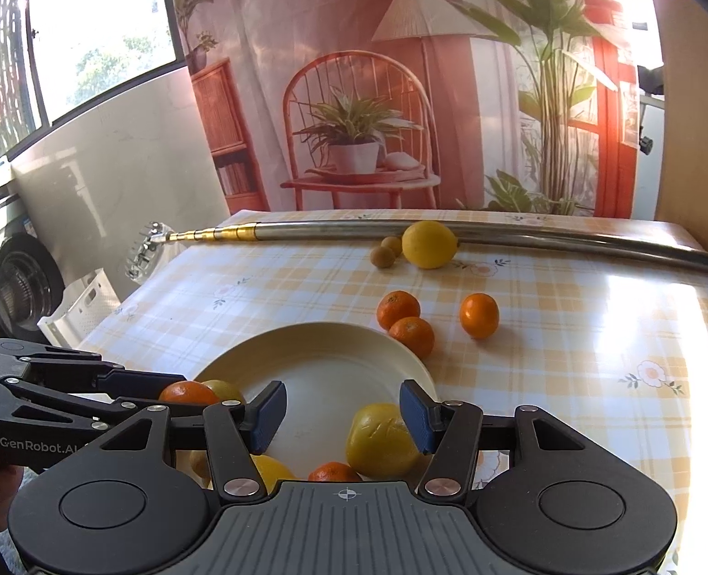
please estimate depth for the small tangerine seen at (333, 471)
171 mm
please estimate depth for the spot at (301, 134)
877 mm
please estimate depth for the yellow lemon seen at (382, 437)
172 mm
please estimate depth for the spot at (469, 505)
50 mm
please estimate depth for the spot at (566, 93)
543 mm
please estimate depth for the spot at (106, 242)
1191 mm
